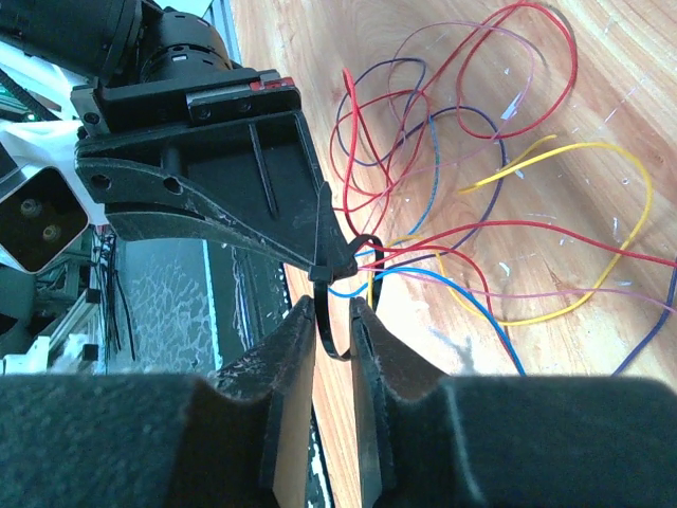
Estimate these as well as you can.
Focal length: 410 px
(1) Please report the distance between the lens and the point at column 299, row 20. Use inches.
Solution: 17.8 inches
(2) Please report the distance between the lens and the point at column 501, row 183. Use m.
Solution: 0.247 meters
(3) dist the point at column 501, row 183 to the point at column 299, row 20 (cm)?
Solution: 32.8 centimeters
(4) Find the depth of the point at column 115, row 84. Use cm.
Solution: 22.8 centimeters
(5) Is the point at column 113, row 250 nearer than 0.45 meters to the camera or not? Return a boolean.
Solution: False
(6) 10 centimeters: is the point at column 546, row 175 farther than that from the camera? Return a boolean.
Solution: True
